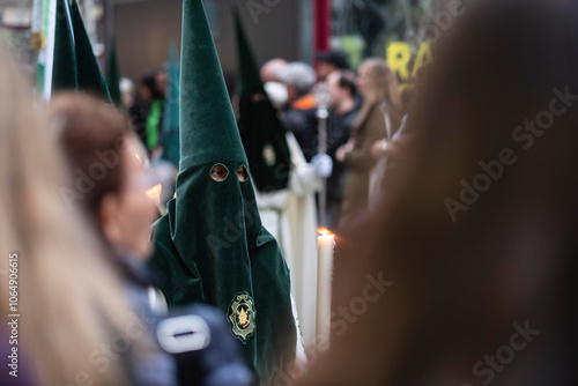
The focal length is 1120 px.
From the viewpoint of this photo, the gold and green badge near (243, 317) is 3.03 m away.
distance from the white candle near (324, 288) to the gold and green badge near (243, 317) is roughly 0.34 m
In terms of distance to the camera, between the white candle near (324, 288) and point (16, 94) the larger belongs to the white candle near (324, 288).
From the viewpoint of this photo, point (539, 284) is 2.17 m away.
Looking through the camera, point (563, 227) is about 2.16 m away.
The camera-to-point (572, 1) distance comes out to 2.16 m.
